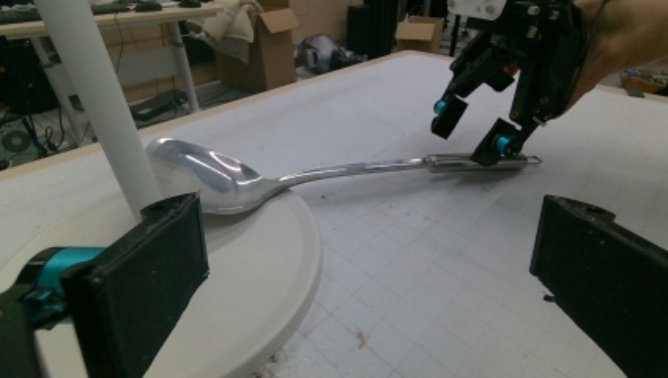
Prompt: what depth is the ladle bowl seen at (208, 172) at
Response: about 9.7 in

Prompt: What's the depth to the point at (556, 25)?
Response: about 9.7 in

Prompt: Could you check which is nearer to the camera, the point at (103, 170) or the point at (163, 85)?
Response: the point at (103, 170)

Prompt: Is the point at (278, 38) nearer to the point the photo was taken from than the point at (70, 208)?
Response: no

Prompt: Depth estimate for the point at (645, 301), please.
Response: about 2.4 in

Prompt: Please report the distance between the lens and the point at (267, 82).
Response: about 91.9 in

